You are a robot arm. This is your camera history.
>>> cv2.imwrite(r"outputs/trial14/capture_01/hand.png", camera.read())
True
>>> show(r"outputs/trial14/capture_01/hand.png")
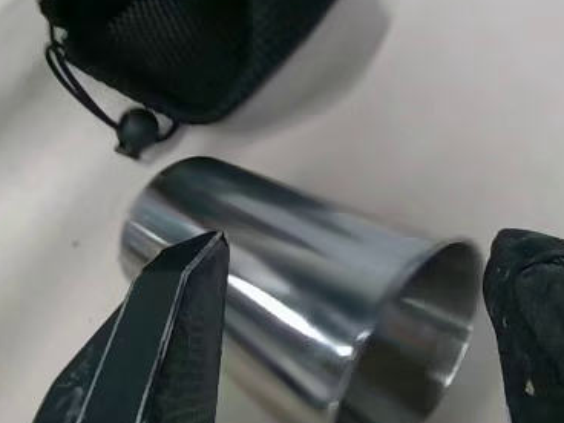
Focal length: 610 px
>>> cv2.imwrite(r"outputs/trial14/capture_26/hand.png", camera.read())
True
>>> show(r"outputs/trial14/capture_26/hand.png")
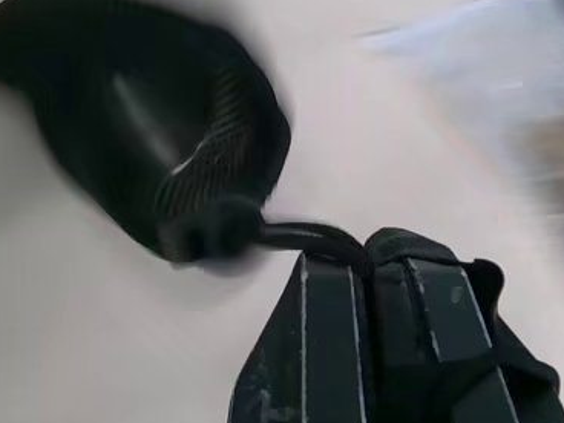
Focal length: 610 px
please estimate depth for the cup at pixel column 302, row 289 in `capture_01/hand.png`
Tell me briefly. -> About 4.8 inches.
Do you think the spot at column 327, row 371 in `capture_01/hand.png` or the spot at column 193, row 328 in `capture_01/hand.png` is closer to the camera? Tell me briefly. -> That's the spot at column 193, row 328 in `capture_01/hand.png`.
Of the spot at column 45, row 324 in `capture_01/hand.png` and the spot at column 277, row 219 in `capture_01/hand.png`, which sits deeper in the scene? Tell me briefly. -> It would be the spot at column 45, row 324 in `capture_01/hand.png`.
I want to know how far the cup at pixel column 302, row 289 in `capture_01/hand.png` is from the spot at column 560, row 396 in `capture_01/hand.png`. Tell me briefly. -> Approximately 2.4 inches.
